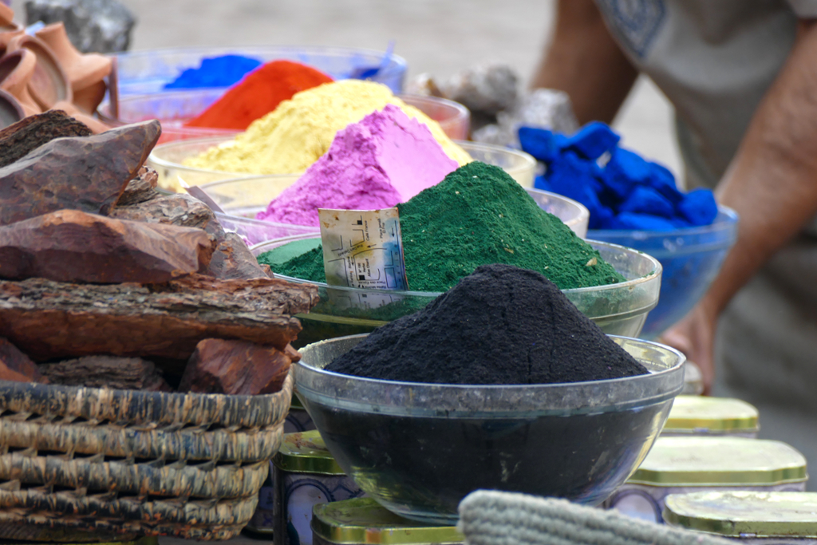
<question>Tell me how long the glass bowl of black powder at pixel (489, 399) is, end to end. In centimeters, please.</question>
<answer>20.7 centimeters.</answer>
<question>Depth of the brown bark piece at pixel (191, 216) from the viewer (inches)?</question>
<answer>27.4 inches.</answer>
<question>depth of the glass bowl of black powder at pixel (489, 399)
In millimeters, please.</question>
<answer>638 millimeters.</answer>
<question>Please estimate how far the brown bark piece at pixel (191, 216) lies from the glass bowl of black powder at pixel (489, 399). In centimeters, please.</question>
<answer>20.3 centimeters.</answer>
